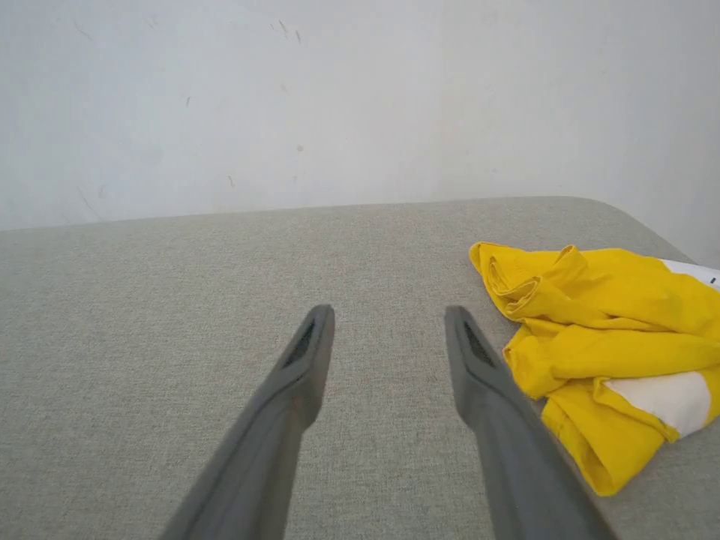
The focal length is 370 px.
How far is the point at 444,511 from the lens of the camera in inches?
6.93

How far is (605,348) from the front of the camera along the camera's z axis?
202mm

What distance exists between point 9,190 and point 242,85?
470 millimetres

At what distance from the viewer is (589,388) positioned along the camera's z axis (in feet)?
0.63

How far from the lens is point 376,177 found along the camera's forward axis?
623 millimetres

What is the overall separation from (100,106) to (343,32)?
15.26 inches

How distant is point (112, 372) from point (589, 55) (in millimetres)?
672

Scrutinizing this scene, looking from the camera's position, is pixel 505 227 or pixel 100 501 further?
pixel 505 227

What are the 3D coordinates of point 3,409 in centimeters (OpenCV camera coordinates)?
(-22.6, 8.8, 24.3)

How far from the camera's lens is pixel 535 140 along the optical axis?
57.3cm

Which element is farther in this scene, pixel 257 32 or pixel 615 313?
pixel 257 32

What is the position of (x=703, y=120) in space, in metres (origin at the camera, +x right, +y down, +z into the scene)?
(0.555, -0.244, 0.536)

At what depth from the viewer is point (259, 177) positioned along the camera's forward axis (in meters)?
0.63

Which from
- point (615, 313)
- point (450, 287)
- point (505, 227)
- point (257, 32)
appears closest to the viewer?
point (615, 313)

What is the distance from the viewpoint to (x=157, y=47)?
53.2 cm

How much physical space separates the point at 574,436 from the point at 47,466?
28.5 cm

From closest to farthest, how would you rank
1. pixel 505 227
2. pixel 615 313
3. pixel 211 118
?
1. pixel 615 313
2. pixel 505 227
3. pixel 211 118

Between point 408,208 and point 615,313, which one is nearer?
point 615,313

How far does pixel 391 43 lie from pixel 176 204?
444mm

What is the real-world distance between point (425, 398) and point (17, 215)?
82.9 centimetres

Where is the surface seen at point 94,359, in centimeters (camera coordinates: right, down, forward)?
(-18.4, 6.2, 26.8)

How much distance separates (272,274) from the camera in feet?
1.10

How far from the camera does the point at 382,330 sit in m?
0.27
